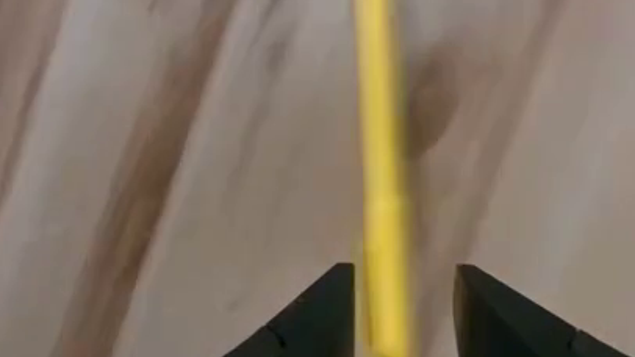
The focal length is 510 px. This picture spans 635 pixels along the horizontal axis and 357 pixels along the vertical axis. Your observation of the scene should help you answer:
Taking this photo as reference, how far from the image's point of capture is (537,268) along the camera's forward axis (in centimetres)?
16.8

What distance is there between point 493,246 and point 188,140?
0.104 meters

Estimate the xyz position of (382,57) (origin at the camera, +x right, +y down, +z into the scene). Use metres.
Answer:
(0.020, -0.036, 0.153)

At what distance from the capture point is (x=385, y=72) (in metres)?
0.154

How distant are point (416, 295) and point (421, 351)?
2.0cm

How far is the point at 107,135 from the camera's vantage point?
0.517ft

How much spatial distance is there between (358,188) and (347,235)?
0.62 inches

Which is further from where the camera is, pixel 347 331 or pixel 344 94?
pixel 344 94

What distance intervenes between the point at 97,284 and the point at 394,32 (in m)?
0.120

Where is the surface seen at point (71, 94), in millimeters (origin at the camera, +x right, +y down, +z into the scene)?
(-71, -24, 156)

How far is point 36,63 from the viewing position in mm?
155

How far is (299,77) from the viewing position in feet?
0.519

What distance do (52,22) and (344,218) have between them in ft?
0.336

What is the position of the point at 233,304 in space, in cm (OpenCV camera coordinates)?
(-2.7, 4.1, 16.4)

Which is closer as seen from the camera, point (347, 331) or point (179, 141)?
point (347, 331)

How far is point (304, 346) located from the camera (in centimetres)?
6.9

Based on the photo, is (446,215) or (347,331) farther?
(446,215)

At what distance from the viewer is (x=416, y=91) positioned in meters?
0.160

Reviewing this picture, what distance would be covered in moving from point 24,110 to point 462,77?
5.19 inches

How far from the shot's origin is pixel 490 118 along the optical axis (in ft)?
0.531

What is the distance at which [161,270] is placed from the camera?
16.2cm
